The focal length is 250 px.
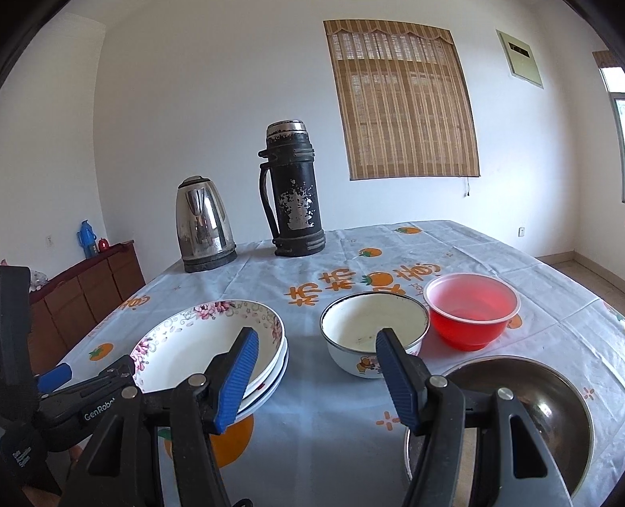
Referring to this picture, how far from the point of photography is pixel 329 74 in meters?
1.550

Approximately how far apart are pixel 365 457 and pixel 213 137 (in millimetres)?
2111

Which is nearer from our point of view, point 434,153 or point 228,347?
point 228,347

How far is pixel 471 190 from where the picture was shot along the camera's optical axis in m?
1.765

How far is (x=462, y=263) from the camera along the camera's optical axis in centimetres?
42.4

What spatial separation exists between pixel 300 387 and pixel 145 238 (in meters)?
2.447

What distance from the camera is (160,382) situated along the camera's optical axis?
194 millimetres

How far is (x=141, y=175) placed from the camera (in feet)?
5.956

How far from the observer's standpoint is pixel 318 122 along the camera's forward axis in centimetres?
168.0

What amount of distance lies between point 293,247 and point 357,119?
5.156 ft

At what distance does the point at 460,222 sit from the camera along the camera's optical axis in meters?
1.848

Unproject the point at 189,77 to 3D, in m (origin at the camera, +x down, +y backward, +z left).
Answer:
(-1.583, -1.543, 1.088)

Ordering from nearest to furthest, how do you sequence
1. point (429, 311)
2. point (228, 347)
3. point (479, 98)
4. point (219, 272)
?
point (429, 311), point (228, 347), point (219, 272), point (479, 98)

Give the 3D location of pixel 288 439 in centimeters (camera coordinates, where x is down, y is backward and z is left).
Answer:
(14.6, -15.1, 2.0)

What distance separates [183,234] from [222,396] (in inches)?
24.47

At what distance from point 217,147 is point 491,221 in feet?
8.161

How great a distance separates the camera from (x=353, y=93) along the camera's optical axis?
163.0 cm

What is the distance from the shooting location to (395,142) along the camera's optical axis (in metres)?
1.733

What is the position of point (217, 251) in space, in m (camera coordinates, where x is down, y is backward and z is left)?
(-0.008, -0.616, 0.253)

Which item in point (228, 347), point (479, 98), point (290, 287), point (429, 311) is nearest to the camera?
point (429, 311)

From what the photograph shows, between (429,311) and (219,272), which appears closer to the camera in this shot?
(429,311)

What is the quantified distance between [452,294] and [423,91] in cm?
206.8

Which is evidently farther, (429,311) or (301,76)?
(301,76)
